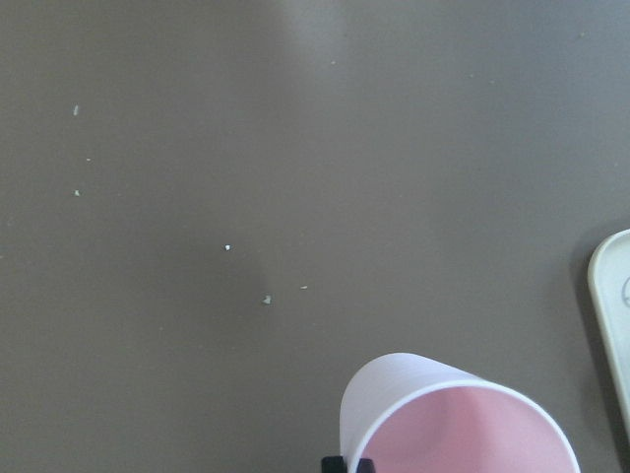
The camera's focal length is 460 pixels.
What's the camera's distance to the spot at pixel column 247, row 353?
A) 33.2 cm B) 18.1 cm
A
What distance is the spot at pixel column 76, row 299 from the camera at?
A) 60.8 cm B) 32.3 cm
B
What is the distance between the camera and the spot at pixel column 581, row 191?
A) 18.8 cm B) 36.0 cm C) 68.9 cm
B
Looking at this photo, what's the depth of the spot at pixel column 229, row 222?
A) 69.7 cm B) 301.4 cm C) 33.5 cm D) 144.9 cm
C
